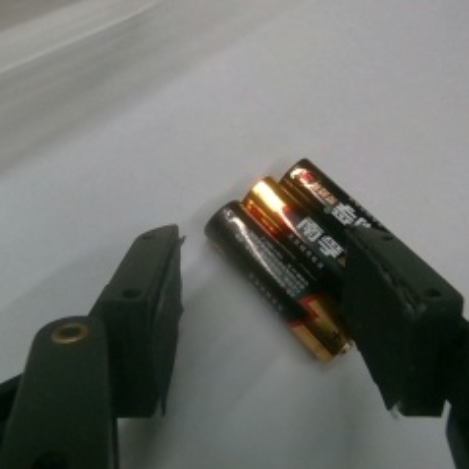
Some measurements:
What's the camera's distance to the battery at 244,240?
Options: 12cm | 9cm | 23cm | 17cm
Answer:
12cm
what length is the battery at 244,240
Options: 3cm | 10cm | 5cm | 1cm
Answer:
5cm
